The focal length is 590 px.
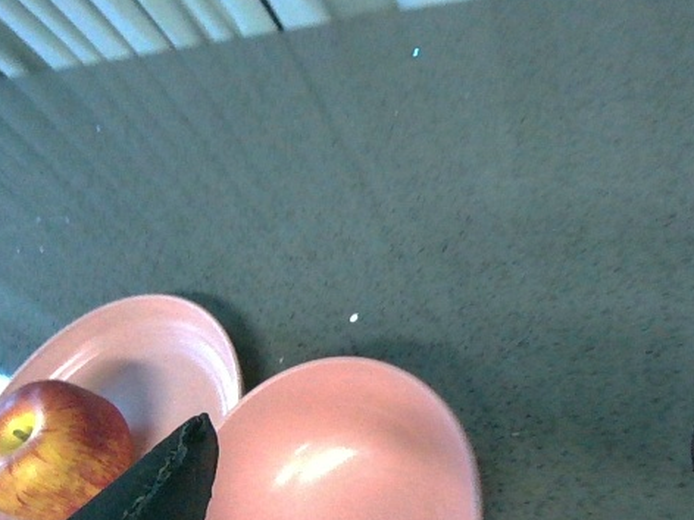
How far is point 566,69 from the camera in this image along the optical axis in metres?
0.389

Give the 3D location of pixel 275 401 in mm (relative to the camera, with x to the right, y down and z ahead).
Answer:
(-34, 69, 282)

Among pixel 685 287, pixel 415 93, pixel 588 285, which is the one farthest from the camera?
pixel 415 93

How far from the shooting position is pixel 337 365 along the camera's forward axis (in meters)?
0.269

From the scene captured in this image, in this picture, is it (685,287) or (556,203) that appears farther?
(556,203)

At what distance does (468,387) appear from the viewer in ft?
0.961

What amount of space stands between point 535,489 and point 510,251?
0.133 meters

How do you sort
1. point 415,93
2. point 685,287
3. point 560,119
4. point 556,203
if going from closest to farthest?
point 685,287 → point 556,203 → point 560,119 → point 415,93

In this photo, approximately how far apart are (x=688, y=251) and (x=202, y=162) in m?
0.382

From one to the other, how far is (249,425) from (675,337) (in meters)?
0.206

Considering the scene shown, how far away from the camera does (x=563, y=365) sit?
0.278 metres

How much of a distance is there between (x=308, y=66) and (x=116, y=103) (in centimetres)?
23.4

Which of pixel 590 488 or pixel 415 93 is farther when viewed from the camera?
pixel 415 93

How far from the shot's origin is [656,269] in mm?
285

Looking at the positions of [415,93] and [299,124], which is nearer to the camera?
[415,93]

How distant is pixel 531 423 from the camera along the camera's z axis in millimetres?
268

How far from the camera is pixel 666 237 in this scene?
293 millimetres

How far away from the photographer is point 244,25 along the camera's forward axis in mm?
589

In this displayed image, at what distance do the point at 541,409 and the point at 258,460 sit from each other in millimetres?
140

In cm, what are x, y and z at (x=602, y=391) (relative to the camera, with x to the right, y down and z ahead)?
(12.0, 6.2, 26.3)

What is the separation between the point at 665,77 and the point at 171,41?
49.7 centimetres

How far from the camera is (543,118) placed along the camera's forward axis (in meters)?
0.375

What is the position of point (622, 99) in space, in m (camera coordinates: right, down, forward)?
(0.171, -0.100, 0.356)
